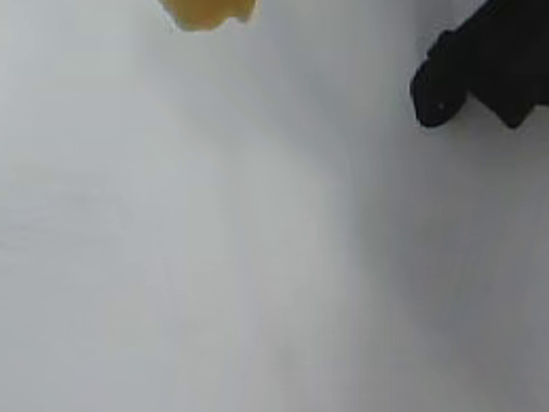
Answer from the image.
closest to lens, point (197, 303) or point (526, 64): point (526, 64)
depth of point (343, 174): 13.3 inches
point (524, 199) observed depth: 12.0 inches
